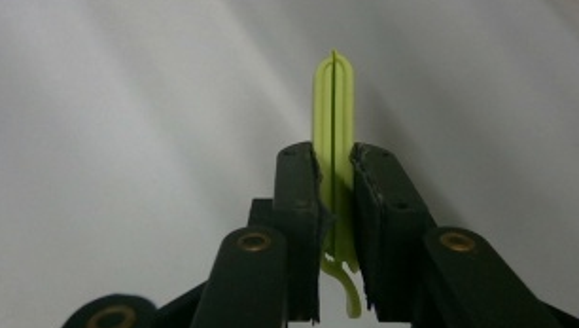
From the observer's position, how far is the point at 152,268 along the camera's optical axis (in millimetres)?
149

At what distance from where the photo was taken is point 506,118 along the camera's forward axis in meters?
0.150

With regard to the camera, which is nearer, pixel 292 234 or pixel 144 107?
pixel 292 234

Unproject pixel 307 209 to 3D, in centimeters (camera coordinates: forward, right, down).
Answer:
(7.6, 0.3, 0.8)

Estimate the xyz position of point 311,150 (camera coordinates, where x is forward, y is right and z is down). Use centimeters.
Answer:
(9.6, 0.5, -0.3)

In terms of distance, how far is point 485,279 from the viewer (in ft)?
0.203

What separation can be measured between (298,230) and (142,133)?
101mm

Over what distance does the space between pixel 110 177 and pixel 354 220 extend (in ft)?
0.337

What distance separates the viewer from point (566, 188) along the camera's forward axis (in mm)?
146

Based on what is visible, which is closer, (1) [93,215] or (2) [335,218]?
(2) [335,218]

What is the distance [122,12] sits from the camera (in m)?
0.164

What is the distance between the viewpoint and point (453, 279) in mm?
62

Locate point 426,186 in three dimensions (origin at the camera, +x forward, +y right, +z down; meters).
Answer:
(0.148, 0.050, 0.008)

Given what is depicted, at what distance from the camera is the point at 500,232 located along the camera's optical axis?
145mm

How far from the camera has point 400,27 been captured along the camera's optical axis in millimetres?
158

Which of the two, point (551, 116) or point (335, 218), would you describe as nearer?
point (335, 218)

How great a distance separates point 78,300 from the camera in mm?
148

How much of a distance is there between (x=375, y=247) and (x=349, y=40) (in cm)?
10.3

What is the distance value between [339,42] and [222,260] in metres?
0.114

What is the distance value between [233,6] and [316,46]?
0.122 ft

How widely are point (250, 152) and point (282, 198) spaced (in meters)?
0.075
